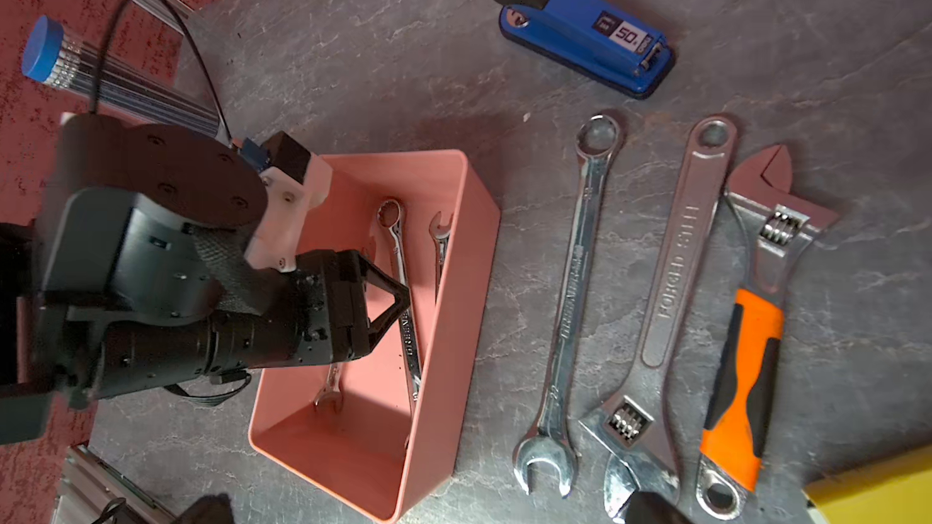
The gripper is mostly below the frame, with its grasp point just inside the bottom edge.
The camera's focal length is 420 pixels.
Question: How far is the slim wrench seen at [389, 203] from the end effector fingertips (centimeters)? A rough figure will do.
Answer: Around 34 centimeters, I'd say.

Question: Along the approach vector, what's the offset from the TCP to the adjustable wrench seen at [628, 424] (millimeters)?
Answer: 142 millimeters ahead.

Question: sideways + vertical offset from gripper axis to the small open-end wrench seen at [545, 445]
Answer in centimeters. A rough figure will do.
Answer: You'd move 8 centimeters right and 14 centimeters down.

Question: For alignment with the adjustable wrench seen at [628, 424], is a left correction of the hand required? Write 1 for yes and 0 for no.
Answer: 0

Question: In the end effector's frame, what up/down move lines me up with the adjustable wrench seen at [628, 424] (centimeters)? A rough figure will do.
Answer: Move the gripper 11 centimeters down.

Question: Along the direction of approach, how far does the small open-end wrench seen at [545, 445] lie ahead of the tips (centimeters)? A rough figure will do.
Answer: Estimated 16 centimeters.

